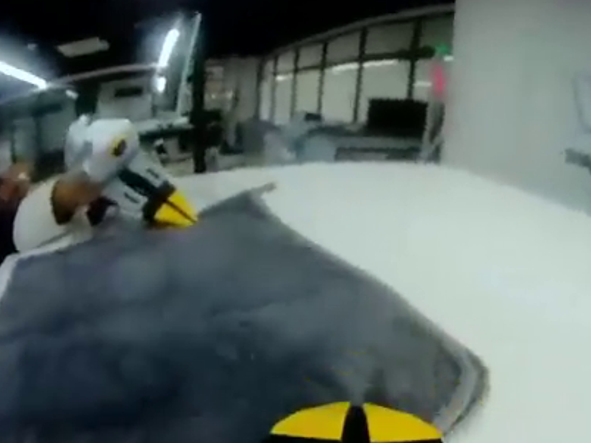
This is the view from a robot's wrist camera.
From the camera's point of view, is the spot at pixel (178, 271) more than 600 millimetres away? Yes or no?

no

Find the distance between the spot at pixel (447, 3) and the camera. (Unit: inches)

103

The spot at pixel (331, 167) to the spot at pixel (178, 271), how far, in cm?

62

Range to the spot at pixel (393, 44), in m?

3.57

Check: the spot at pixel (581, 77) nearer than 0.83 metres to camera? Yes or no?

no

